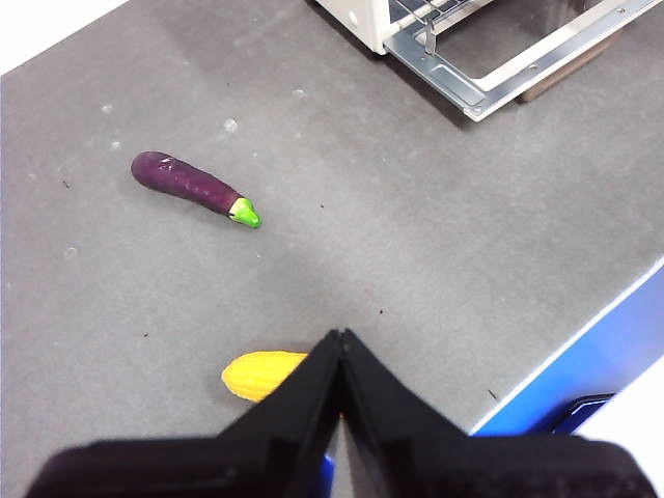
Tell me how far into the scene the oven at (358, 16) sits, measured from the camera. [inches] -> 21
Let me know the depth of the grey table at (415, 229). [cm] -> 47
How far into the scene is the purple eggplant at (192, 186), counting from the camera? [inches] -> 20
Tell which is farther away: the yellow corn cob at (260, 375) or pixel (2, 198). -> pixel (2, 198)
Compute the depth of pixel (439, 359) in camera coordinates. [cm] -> 41
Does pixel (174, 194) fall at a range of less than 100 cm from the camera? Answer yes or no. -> Yes
